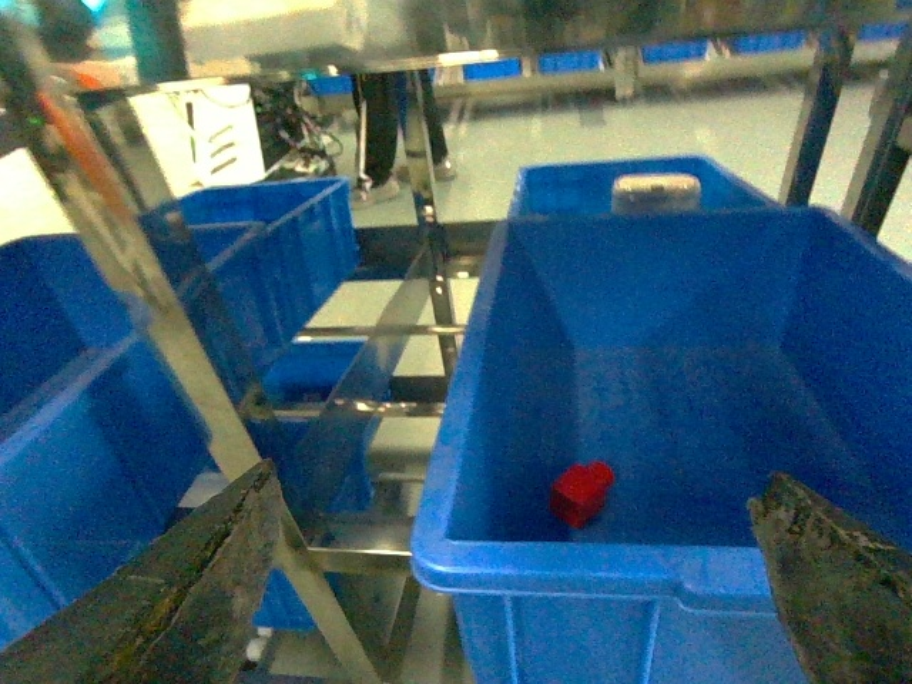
Gripper-to-small red block alignment offset, please. In meters, please.
Approximately 0.082 m to the right and 0.262 m down.
